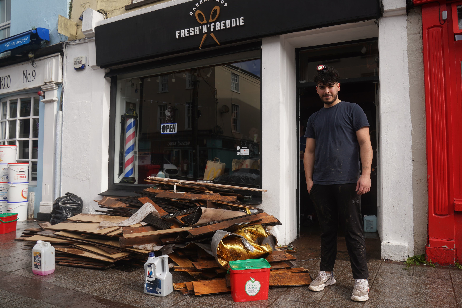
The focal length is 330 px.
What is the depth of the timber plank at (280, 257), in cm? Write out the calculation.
Edge pixels: (267, 261), (295, 257)
Actual size ≈ 32.6 cm
Size in the image = √((295 − 267)² + (261 − 257)²) = 28 px
Depth = focal length × actual size / size in the image = 330 × 32.6 / 28 = 384.2 cm
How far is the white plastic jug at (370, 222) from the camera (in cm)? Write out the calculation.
Edge pixels: (370, 215), (370, 232)
Actual size ≈ 33.0 cm
Size in the image = 232 − 215 = 17 px
Depth = focal length × actual size / size in the image = 330 × 33.0 / 17 = 640.6 cm
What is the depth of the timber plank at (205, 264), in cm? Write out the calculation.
Edge pixels: (193, 266), (217, 263)
Actual size ≈ 26.1 cm
Size in the image = √((217 − 193)² + (266 − 263)²) = 24 px
Depth = focal length × actual size / size in the image = 330 × 26.1 / 24 = 358.9 cm
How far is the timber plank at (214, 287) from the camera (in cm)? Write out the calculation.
Edge pixels: (194, 291), (230, 287)
Actual size ≈ 37.3 cm
Size in the image = √((230 − 194)² + (291 − 287)²) = 36 px
Depth = focal length × actual size / size in the image = 330 × 37.3 / 36 = 341.9 cm
